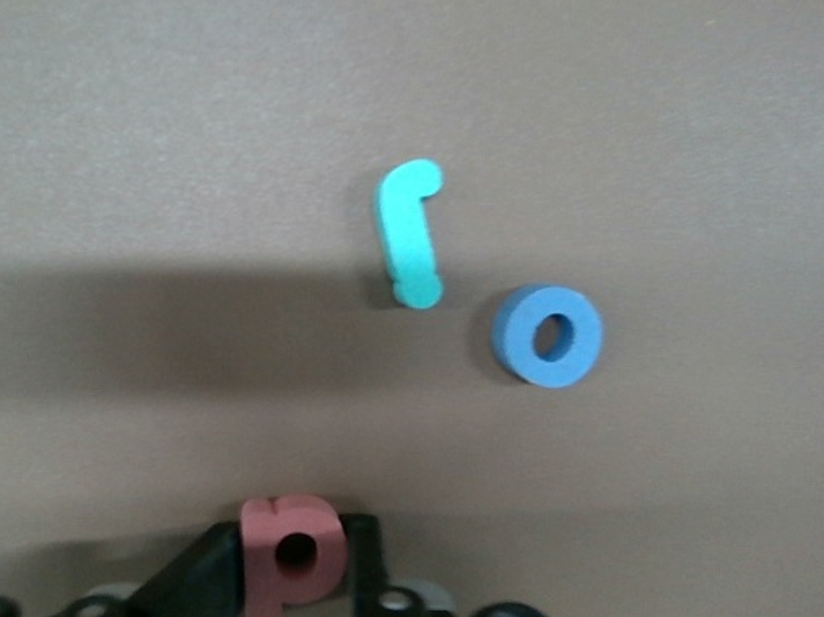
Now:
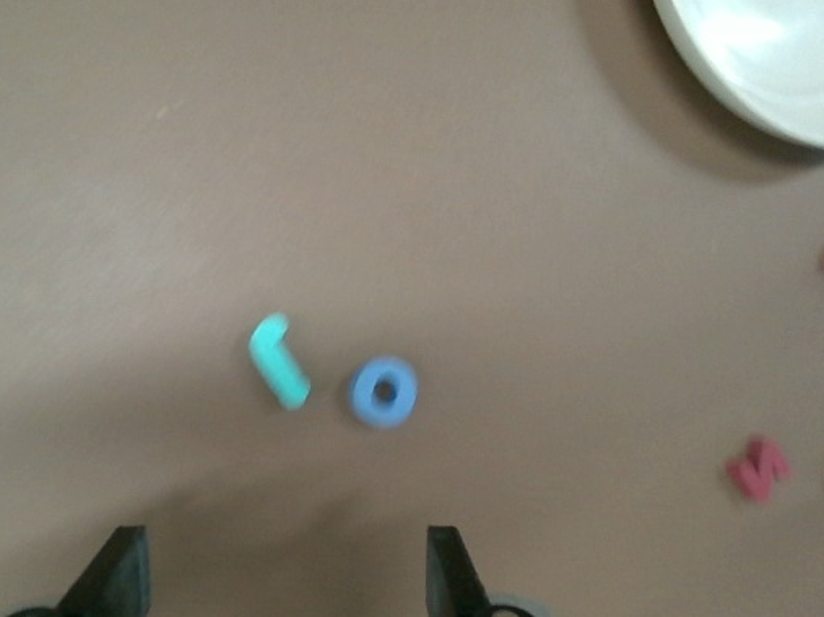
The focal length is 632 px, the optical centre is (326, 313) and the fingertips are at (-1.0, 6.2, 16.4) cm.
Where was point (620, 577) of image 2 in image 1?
out of view
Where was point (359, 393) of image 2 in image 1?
[513, 327]
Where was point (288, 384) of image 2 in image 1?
[416, 267]
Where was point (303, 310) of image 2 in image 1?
[464, 171]
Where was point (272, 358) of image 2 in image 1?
[405, 221]
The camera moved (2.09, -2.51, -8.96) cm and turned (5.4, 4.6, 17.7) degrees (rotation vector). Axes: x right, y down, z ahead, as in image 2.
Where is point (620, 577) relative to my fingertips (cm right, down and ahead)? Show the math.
In image 1: out of view, so can't triangulate
Estimated depth ≈ 27.8 cm
Right of the camera = (x - centre x) · depth / focal length = (620 - 326) · 27.8 / 632 = 12.9 cm
Down from the camera = (y - centre y) · depth / focal length = (577 - 313) · 27.8 / 632 = 11.6 cm
From the fingertips = (right, down, depth) - fingertips = (12.9, 11.6, 27.8) - (-1.0, 6.2, 16.4) = (13.9, 5.4, 11.4) cm
If I closed now, would that point be between the fingertips? no
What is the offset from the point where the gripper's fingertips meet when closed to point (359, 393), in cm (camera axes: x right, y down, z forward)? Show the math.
In image 1: (513, 327)
Lens distortion: small
With the camera's turn undone = (513, 327) rotated by (-5.4, -4.6, -17.7) degrees = (465, 336)
Parallax in x = 465 - 359 = 106 px
Pixels from centre = 465 - 326 = 139 px
Depth = (focal length · move right - pixels from centre · move ahead) / parallax = (632 · 2.09 - 139 · (-8.96)) / 106 = (1320.88 - (-1245.44)) / 106 = 2566.32 / 106 = 24.2 cm
Right of the camera = (x - centre x) · depth / focal length = (359 - 326) · 24.2 / 632 = 1.3 cm
Down from the camera = (y - centre y) · depth / focal length = (393 - 313) · 24.2 / 632 = 3.1 cm
From the fingertips = (right, down, depth) - fingertips = (1.3, 3.1, 24.2) - (-1.0, 6.2, 16.4) = (2.3, -3.1, 7.8) cm
If I closed now, would that point be between the fingertips? no
